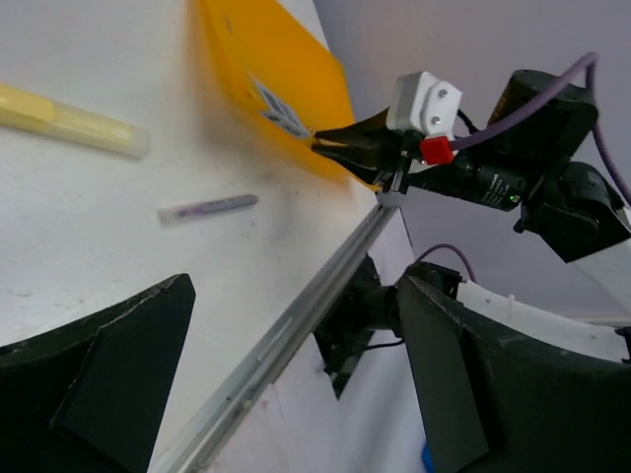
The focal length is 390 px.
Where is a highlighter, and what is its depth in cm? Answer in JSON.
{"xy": [69, 121], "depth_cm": 25.5}
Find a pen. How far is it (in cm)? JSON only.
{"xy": [207, 207], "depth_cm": 35.9}
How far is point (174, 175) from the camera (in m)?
0.337
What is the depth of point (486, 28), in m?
0.579
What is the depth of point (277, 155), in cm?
46.9
